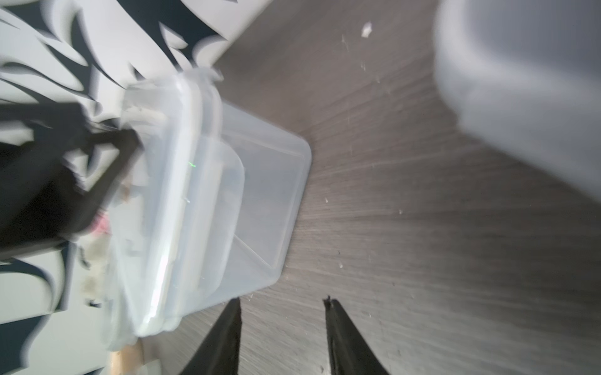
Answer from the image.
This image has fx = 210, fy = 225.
Aligning the TCP with the lid @ [174, 208] requires a shift to the left.
To point right at the lid @ [174, 208], the image-frame shift for the gripper is up.
